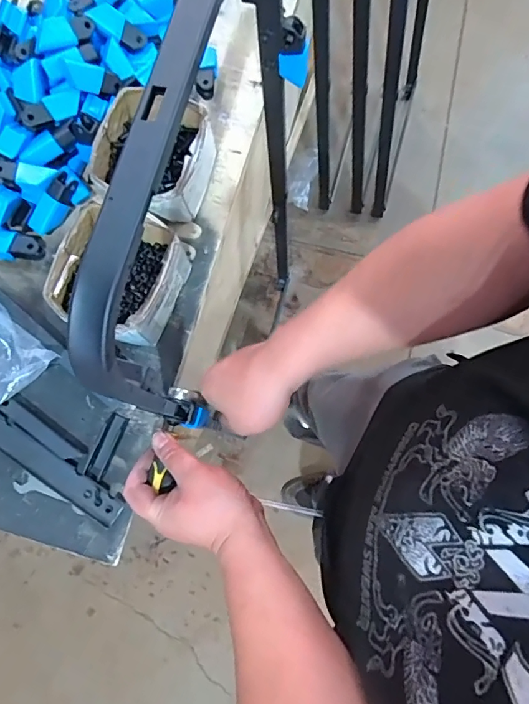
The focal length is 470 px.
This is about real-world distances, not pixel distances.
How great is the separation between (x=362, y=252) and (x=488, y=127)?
66.0 cm

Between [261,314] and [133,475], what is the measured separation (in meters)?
0.995

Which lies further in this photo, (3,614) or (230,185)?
(3,614)

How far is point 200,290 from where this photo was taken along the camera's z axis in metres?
0.639

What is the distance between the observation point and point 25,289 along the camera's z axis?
0.618 meters

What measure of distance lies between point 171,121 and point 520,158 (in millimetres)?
1729

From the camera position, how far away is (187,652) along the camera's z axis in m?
1.200

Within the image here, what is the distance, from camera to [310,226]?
147.6 centimetres

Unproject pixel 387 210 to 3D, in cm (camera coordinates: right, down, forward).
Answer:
(37.4, -43.7, 144.4)

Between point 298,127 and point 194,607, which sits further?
point 298,127

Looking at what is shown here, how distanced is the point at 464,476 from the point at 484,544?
36mm

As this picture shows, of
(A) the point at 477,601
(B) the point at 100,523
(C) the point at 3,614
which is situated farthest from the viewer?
(C) the point at 3,614

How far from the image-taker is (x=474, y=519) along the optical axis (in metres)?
0.270

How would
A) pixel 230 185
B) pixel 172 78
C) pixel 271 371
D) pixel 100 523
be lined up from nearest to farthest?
pixel 172 78, pixel 271 371, pixel 100 523, pixel 230 185

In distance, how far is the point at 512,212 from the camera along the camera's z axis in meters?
0.339

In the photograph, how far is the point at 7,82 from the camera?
2.023 feet

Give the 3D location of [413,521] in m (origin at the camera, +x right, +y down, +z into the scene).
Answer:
(0.093, 0.106, 0.302)

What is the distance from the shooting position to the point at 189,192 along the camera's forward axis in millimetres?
613

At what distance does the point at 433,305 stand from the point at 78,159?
1.758 ft

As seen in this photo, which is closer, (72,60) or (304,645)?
(304,645)

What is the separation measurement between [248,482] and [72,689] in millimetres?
662

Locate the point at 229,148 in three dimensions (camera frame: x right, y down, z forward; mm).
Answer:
(-54, -306, 689)

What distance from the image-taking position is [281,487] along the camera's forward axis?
1.341m
